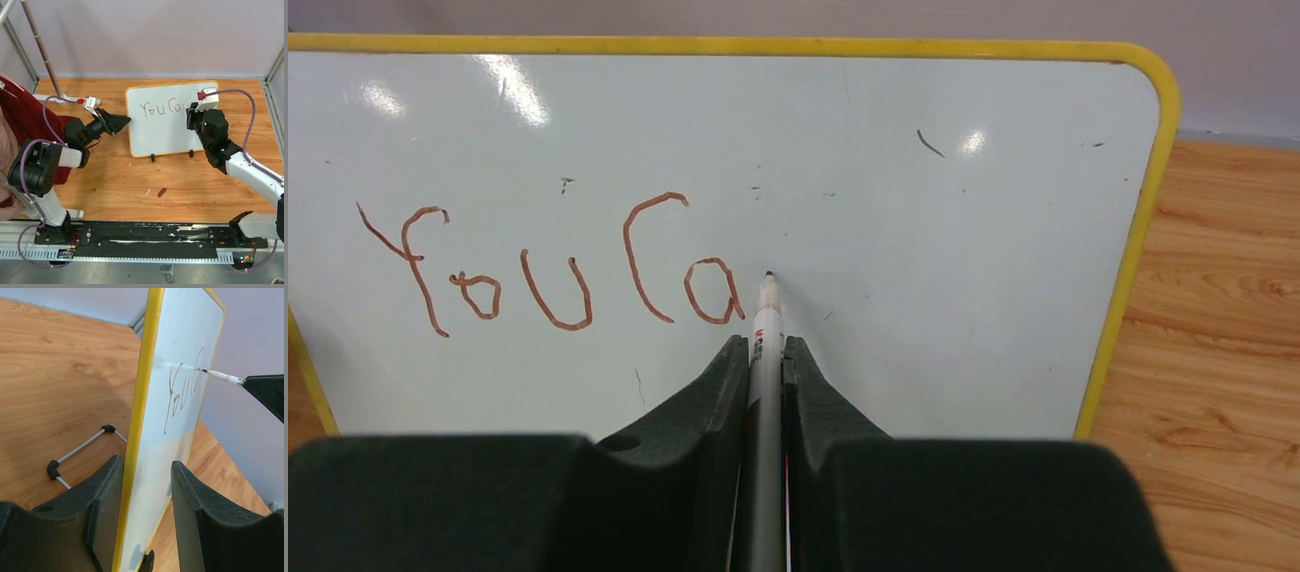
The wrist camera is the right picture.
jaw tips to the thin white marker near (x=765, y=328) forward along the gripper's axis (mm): 6
